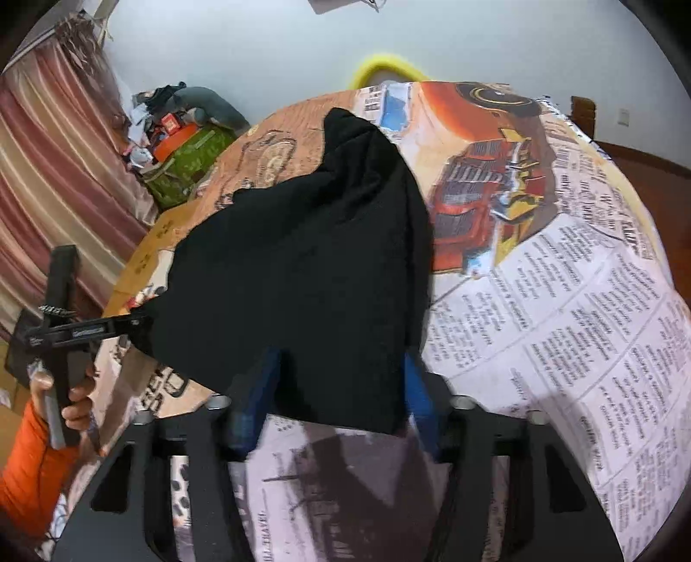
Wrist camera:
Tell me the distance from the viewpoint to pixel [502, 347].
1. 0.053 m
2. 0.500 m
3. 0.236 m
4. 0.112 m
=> 4. 0.112 m
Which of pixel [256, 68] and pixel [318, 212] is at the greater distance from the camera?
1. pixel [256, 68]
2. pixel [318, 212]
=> 1. pixel [256, 68]
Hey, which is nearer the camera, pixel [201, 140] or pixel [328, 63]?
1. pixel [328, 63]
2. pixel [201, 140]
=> 1. pixel [328, 63]
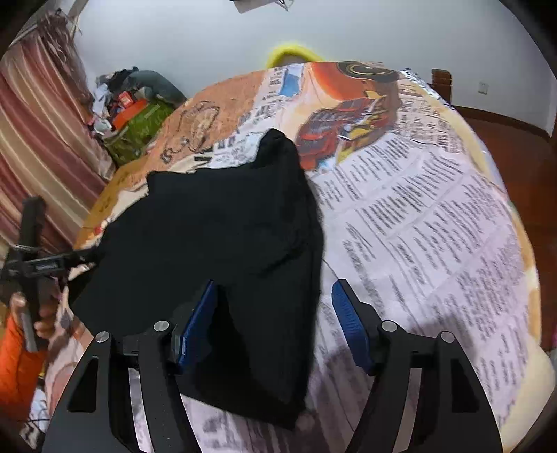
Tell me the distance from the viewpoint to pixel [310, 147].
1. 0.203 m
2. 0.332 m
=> 1. 0.203 m
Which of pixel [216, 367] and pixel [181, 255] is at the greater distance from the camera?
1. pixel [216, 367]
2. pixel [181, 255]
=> 2. pixel [181, 255]
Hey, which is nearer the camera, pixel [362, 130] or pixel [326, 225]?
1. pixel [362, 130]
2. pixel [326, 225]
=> 2. pixel [326, 225]
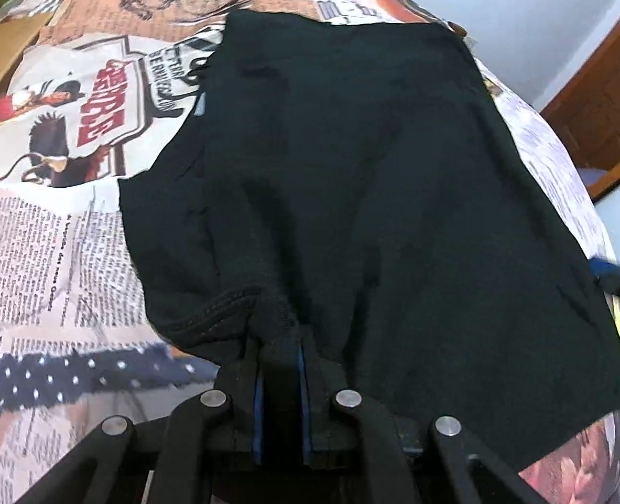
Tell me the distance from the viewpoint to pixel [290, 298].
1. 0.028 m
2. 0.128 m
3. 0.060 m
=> 2. 0.128 m
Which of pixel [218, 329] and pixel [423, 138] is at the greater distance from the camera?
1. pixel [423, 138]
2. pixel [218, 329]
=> 1. pixel [423, 138]
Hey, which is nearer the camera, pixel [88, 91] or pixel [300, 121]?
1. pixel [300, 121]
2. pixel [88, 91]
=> 1. pixel [300, 121]
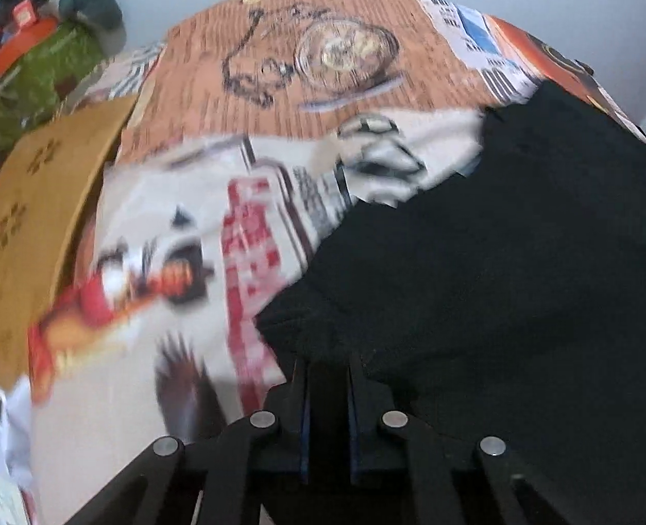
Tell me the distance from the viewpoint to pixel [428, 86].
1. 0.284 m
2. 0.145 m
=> 1. 0.284 m
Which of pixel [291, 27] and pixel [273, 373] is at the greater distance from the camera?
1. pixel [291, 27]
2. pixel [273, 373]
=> 1. pixel [291, 27]
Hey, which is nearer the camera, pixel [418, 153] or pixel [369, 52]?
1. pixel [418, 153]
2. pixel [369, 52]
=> 1. pixel [418, 153]
